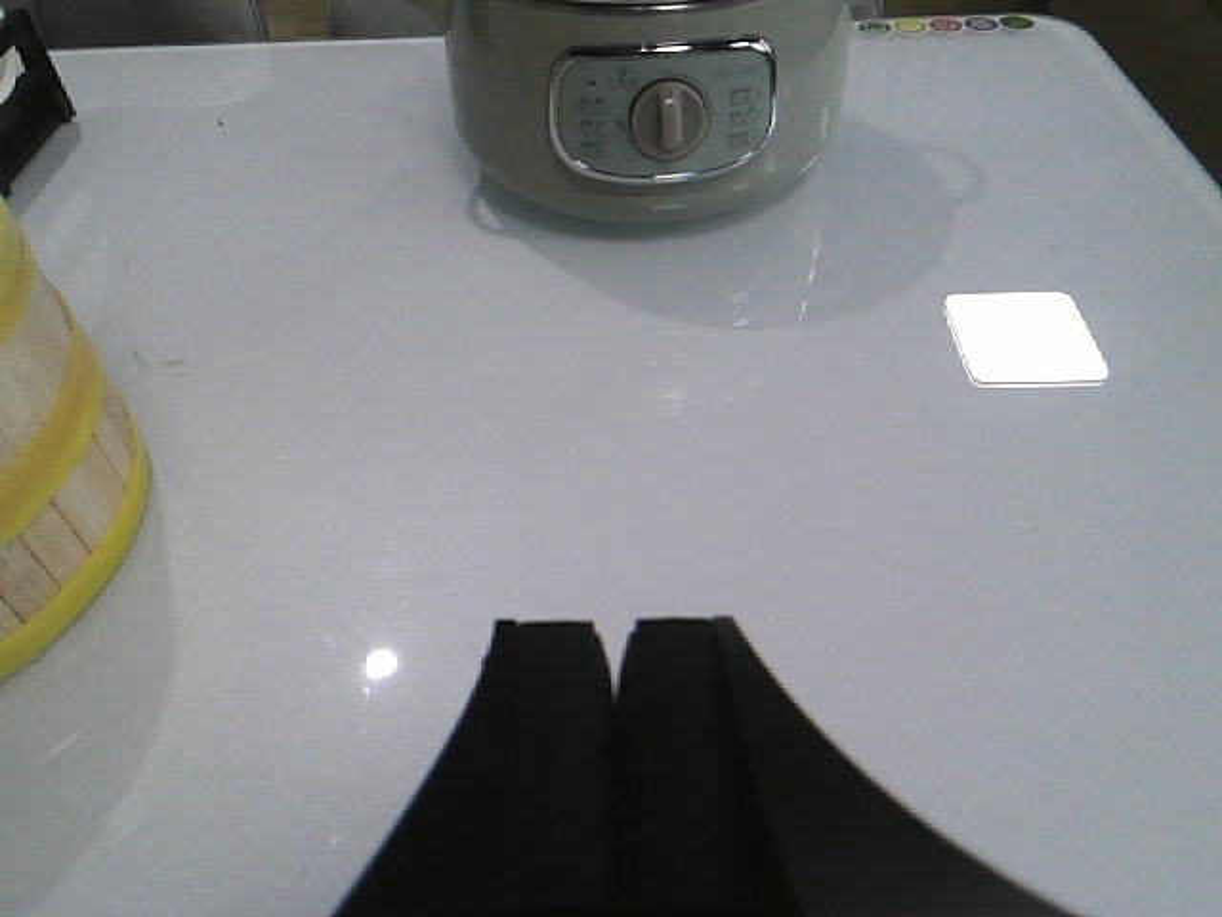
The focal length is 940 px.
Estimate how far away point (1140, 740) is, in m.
0.341
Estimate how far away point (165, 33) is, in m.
0.856
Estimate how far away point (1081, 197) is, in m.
0.586
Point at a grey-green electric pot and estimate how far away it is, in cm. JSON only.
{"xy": [608, 109], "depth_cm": 49.3}
